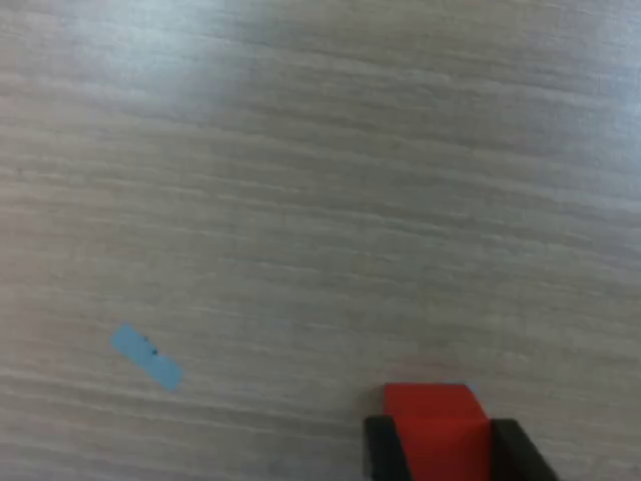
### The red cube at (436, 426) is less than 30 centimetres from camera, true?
yes

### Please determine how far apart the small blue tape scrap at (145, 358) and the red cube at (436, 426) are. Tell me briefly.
approx 8.5 centimetres

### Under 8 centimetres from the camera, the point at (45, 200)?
no

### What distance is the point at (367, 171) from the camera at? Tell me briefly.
It's roughly 17.4 centimetres from the lens.

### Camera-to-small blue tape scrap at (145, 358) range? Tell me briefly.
Roughly 18.1 centimetres.

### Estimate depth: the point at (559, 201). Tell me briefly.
Around 17.6 centimetres.

